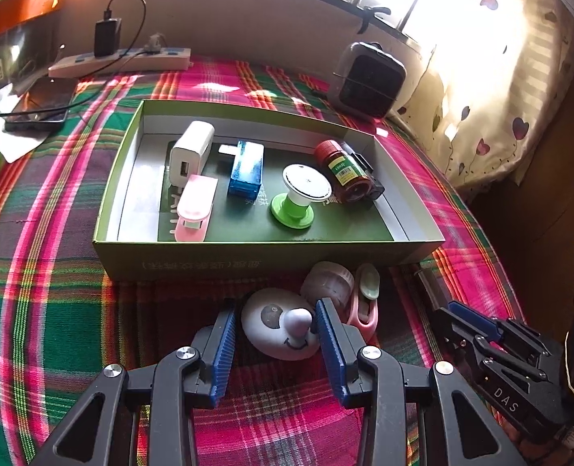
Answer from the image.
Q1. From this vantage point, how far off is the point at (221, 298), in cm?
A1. The camera is 12.8 centimetres from the point at (221, 298).

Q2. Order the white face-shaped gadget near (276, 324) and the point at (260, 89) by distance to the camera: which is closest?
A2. The white face-shaped gadget near (276, 324), I think.

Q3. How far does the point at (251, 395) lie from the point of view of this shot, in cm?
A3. Around 10.2 centimetres.

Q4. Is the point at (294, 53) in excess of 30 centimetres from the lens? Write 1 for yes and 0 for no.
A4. 1

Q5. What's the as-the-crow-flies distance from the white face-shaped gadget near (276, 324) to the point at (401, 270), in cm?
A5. The distance is about 12.9 centimetres.

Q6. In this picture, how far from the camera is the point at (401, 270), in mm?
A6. It's 193 millimetres away.

